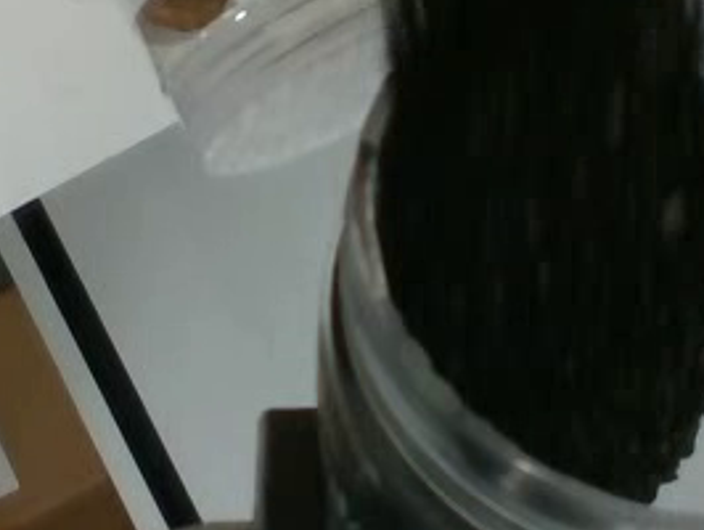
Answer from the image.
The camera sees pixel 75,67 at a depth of 60.4 centimetres.
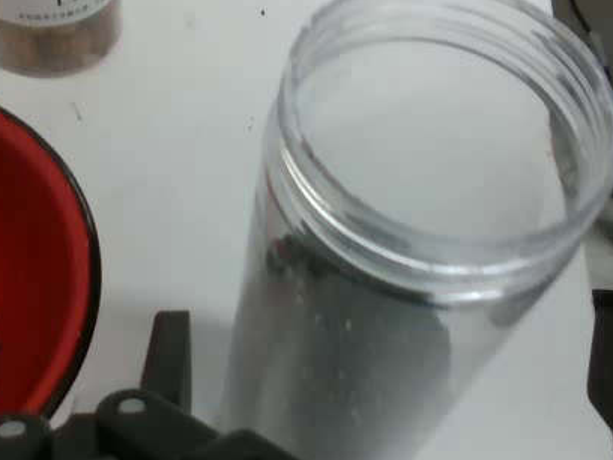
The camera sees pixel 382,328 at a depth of 17.7 centimetres.
